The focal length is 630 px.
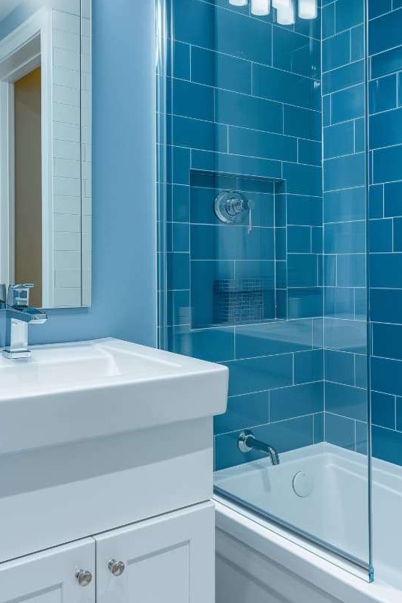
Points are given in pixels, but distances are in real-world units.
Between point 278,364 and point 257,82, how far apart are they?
0.84 m

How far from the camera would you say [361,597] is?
1.39 meters

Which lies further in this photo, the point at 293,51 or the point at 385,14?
the point at 385,14

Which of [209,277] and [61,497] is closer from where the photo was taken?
[61,497]

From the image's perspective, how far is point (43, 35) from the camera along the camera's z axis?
1.86m

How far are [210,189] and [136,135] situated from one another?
1.14ft

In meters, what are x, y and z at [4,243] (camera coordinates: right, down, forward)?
(-0.56, -0.17, 1.82)

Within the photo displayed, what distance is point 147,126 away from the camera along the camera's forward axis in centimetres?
213

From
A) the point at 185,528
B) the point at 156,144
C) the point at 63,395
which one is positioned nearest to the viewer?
the point at 63,395

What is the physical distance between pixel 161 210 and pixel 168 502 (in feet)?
3.42

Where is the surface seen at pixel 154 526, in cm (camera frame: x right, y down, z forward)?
(-10, 49, 141)

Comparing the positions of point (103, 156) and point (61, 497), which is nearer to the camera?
point (61, 497)

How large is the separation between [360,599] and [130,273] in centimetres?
119

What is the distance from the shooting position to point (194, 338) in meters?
2.05

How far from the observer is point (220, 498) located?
1941 millimetres

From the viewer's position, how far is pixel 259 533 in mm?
1699

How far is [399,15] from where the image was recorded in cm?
231

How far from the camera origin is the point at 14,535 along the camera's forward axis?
1227mm

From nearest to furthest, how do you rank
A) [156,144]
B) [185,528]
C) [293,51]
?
[185,528]
[293,51]
[156,144]

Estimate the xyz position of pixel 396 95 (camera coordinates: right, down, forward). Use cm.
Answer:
(75, -79, 234)

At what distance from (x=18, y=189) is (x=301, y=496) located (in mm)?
1166

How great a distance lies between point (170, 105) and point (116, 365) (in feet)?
2.99

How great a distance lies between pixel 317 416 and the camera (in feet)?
5.64
